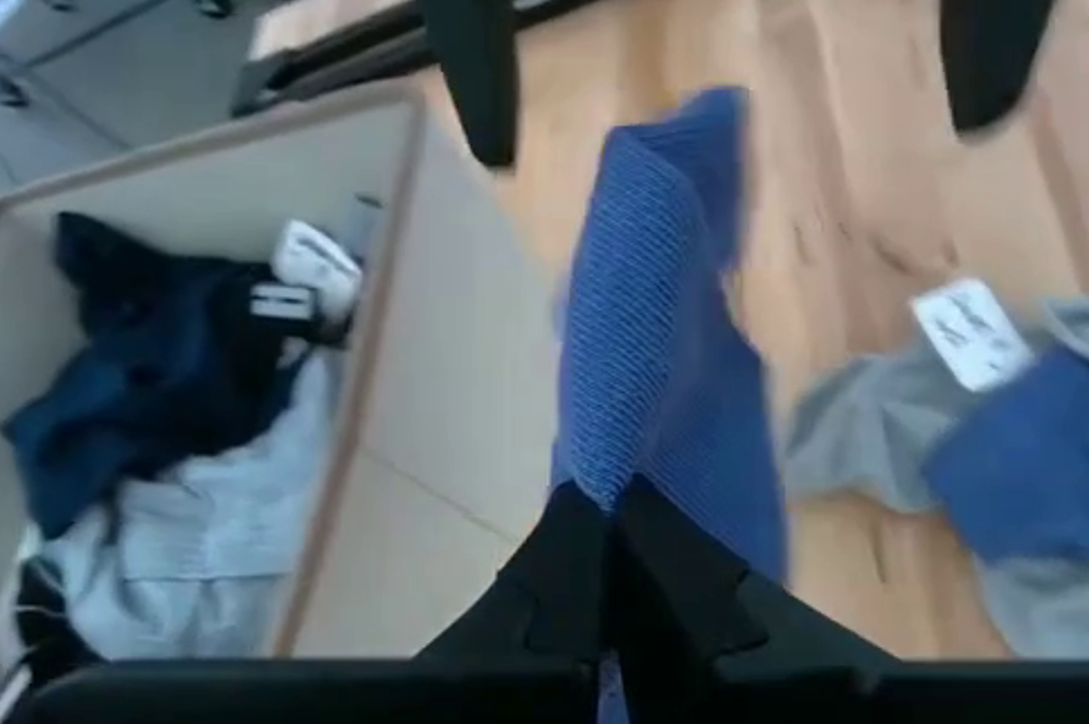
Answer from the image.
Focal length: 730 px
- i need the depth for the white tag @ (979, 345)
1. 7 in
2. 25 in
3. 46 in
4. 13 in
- 4.
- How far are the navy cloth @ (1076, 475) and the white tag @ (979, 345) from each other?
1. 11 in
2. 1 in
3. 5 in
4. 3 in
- 4.
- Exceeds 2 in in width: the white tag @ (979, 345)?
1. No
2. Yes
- 1.
